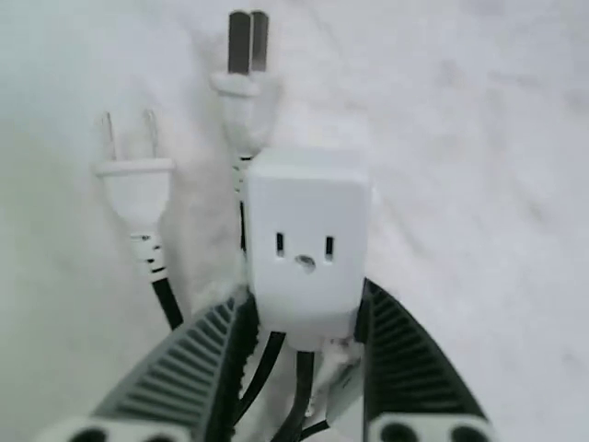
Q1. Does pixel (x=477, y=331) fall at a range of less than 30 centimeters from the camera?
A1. yes

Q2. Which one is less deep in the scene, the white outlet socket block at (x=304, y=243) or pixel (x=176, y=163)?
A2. the white outlet socket block at (x=304, y=243)

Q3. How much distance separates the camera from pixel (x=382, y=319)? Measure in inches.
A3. 4.2 inches

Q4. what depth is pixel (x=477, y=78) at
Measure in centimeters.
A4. 12.4 centimeters

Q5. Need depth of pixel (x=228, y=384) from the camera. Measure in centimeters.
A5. 9.1 centimeters

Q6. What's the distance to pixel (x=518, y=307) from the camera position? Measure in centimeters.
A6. 14.7 centimeters

